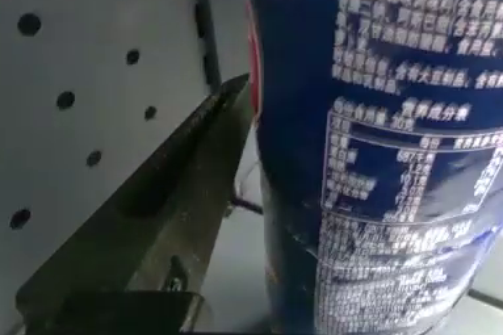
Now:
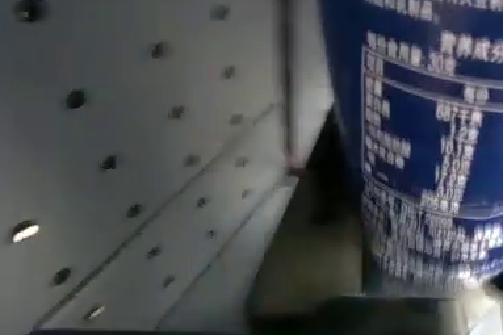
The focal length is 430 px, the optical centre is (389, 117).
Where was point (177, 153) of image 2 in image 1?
[101, 196]
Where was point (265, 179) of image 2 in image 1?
hidden
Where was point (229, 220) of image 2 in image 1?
hidden
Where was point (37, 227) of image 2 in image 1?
out of view
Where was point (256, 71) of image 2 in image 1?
[181, 106]
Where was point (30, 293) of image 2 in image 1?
out of view
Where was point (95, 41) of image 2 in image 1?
out of view
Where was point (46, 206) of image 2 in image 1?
out of view
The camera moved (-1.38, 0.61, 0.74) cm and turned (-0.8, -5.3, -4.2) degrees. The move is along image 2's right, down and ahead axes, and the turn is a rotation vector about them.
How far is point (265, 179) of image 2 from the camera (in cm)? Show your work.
Same point in image 1: hidden, so can't triangulate
Estimated depth ≈ 21.3 cm
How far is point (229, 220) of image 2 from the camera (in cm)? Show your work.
Same point in image 1: hidden, so can't triangulate
Estimated depth ≈ 19.4 cm
